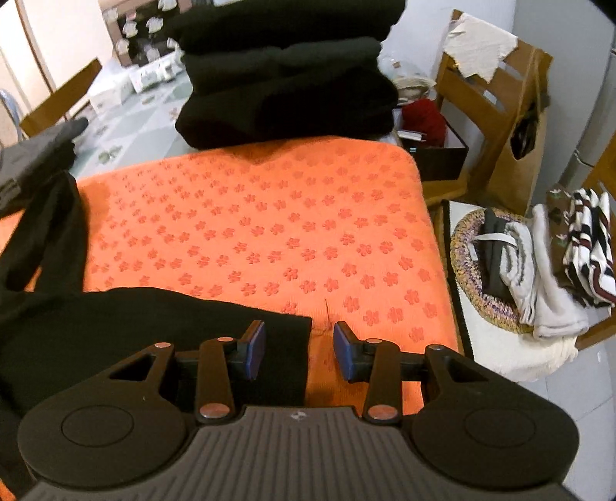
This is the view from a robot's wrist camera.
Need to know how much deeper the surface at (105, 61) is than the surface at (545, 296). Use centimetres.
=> 25.6 cm
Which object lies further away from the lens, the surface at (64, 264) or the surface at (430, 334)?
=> The surface at (64, 264)
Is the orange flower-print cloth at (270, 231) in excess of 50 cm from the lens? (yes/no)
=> No
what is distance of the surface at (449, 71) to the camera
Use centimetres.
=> 70.3 cm
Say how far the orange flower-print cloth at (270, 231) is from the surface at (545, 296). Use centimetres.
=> 55.8 cm
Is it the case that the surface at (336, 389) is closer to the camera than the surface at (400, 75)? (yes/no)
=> Yes
